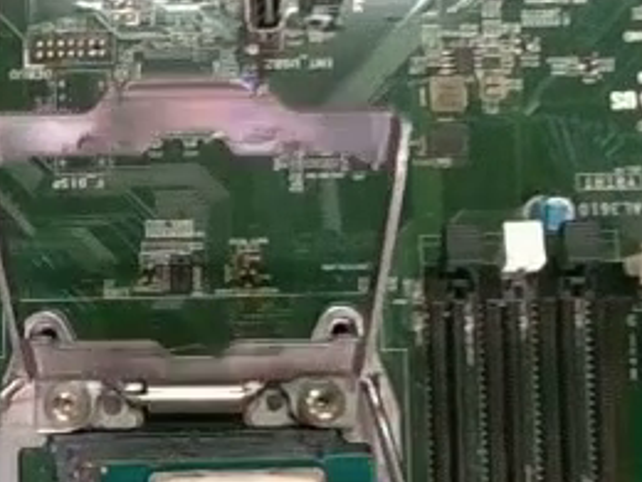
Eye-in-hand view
Q1. How far off is the cpu cover @ <191, 114> from whoever took this picture? Round it. Write numbers in words.
A1. Nineteen centimetres

Q2. Check whether the distance from the camera to pixel <443, 58> is below 10 centimetres.
A2. No

Q3. Find the depth of pixel <621, 297>. Round it. Write numbers in words.
A3. Eighteen centimetres

Q4. depth of pixel <230, 218>
Round it. Write numbers in words.
A4. Nineteen centimetres

Q5. Estimate the distance between the camera and pixel <416, 137>. Round it. Write numbers in words.
A5. Nineteen centimetres

